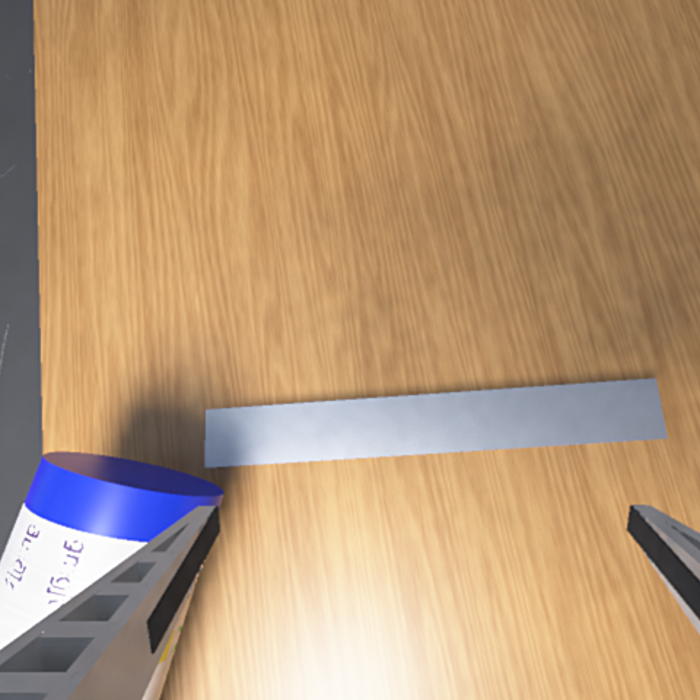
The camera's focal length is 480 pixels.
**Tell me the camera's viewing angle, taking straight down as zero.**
15 degrees

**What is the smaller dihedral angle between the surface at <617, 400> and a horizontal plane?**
0 degrees

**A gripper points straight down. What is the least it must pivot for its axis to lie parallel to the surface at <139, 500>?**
56 degrees

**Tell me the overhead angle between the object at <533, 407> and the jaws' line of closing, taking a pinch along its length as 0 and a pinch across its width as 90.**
3 degrees

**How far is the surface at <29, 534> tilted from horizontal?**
22 degrees

